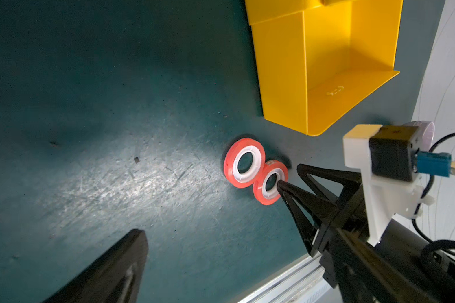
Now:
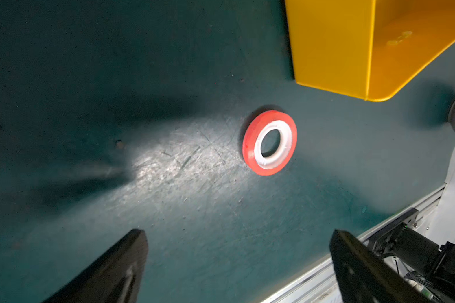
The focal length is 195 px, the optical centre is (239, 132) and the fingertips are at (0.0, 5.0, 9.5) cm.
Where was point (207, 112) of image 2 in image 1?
[199, 138]
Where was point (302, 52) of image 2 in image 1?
[268, 98]
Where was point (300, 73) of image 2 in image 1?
[267, 111]
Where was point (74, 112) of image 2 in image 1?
[108, 137]
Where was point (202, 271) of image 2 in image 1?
[187, 269]
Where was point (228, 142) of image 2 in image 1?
[213, 161]
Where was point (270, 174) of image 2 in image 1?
[245, 187]
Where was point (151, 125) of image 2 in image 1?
[159, 147]
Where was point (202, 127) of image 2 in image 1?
[195, 149]
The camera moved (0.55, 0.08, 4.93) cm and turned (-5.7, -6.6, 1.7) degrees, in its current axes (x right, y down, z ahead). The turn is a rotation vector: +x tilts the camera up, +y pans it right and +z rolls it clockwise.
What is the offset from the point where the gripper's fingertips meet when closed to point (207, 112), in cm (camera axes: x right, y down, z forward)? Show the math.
Match in image 1: (199, 138)
Lens distortion: small
With the camera's turn undone = (199, 138) rotated by (5.7, 6.6, -1.7) degrees = (222, 119)
Shift in x = 222 − 207 = 15 px
Pixels from centre = 222 − 239 = -17 px
Depth = (focal length × move right − pixels from centre × move ahead) / shift = (195 × 0.55 − (-17) × 4.93) / 15 = (107.25 − (-83.81)) / 15 = 191.06 / 15 = 12.7 cm
Right of the camera = (x − centre x) × depth / focal length = (207 − 239) × 12.7 / 195 = -2.1 cm
Down from the camera = (y − centre y) × depth / focal length = (112 − 132) × 12.7 / 195 = -1.3 cm
From the fingertips = (right, down, depth) − fingertips = (-2.1, -1.3, 12.7) − (0.0, 5.0, 9.5) = (-2.1, -6.3, 3.2) cm
Would the fingertips close on that exact spot? no
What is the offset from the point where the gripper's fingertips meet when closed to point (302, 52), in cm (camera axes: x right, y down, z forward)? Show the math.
Match in image 1: (268, 98)
Lens distortion: small
With the camera's turn undone = (268, 98) rotated by (5.7, 6.6, -1.7) degrees = (291, 75)
Shift in y = 75 − 52 = 23 px
Pixels from centre = 75 − 132 = -57 px
Depth = (focal length × move down − pixels from centre × move ahead) / shift = (195 × 0.08 − (-57) × 4.93) / 23 = (15.6 − (-281.01)) / 23 = 296.61 / 23 = 12.9 cm
Right of the camera ≈ 4.2 cm
Down from the camera ≈ -5.0 cm
From the fingertips = (right, down, depth) − fingertips = (4.2, -5.0, 12.9) − (0.0, 5.0, 9.5) = (4.2, -10.0, 3.4) cm
Would the fingertips close on that exact spot? no
